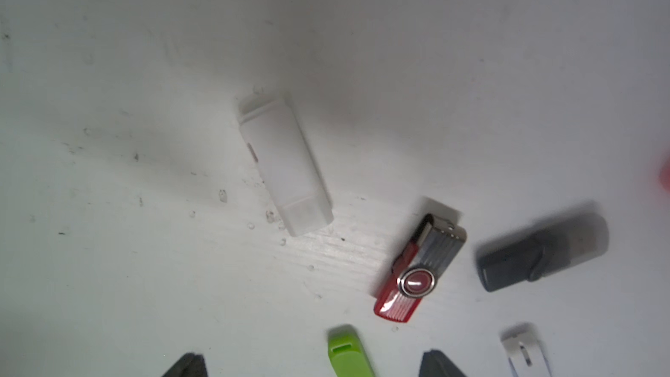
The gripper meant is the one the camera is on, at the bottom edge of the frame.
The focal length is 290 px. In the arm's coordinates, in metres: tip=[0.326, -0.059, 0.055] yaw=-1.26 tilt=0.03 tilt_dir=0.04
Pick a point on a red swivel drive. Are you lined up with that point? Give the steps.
Red swivel drive: pixel (420, 267)
Where the gripper would land: (315, 267)
Offset right in the image ≈ 0.047 m
Offset up in the image ≈ 0.008 m
Image right, in the arm's axes = (cos(yaw), sin(yaw)) = (cos(-1.26), sin(-1.26)) = (0.306, -0.952)
Image up, in the arm's axes = (-sin(yaw), cos(yaw)) = (0.952, 0.306)
Move = offset right × image right + offset up × image up = 0.047 × (0.306, -0.952) + 0.008 × (0.952, 0.306) = (0.022, -0.042) m
New position = tip + move = (0.326, -0.059) + (0.022, -0.042) = (0.348, -0.101) m
Length of the move = √(0.022² + (-0.042)²) = 0.047 m
Lined up (within 0.02 m)? 0.047 ≥ 0.02, so no
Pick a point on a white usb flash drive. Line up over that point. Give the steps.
White usb flash drive: pixel (285, 165)
Where the gripper would land: (315, 267)
Offset right in the image ≈ -0.012 m
Offset up in the image ≈ 0.050 m
Image right, in the arm's axes = (cos(yaw), sin(yaw)) = (cos(-1.26), sin(-1.26)) = (0.306, -0.952)
Image up, in the arm's axes = (-sin(yaw), cos(yaw)) = (0.952, 0.306)
Move = offset right × image right + offset up × image up = -0.012 × (0.306, -0.952) + 0.050 × (0.952, 0.306) = (0.044, 0.027) m
New position = tip + move = (0.326, -0.059) + (0.044, 0.027) = (0.370, -0.032) m
Length of the move = √(0.044² + 0.027²) = 0.052 m
Lined up before the move (within 0.02 m)? 0.052 ≥ 0.02, so no
